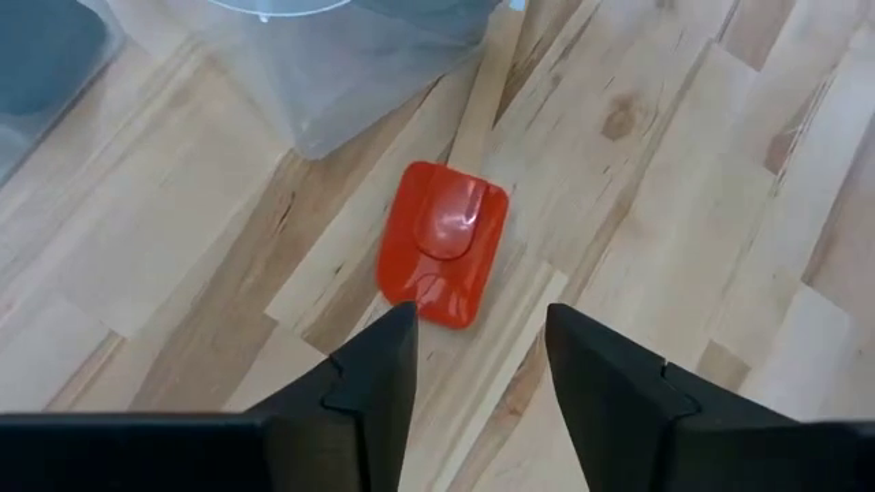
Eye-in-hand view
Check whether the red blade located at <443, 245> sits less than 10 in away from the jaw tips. Yes
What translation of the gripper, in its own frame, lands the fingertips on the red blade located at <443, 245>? 0.4 in left, 1.0 in down and 5.3 in forward
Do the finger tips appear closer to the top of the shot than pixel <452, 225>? No
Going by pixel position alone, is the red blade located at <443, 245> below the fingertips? No
